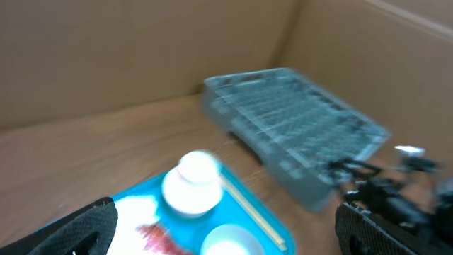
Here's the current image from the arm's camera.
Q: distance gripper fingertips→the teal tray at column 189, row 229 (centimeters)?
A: 40.3 cm
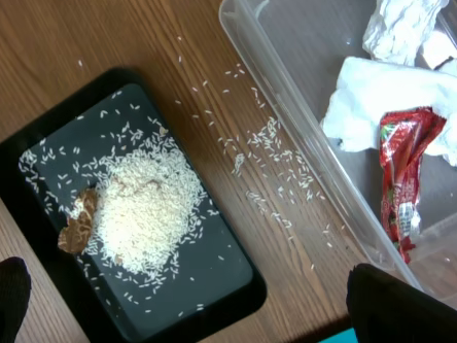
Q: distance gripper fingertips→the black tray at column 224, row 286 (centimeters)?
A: 28.7 cm
